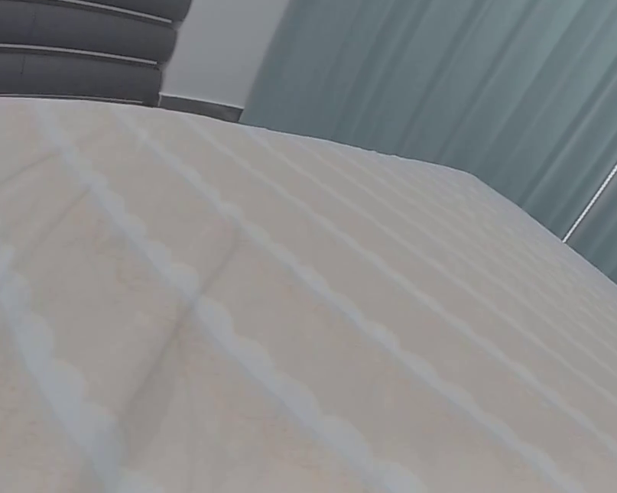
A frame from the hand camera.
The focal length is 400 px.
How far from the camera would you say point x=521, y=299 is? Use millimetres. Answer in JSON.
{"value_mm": 387}
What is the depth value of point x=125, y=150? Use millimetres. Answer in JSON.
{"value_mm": 327}
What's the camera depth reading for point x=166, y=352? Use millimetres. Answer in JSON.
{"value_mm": 168}
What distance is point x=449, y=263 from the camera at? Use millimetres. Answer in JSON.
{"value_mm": 387}
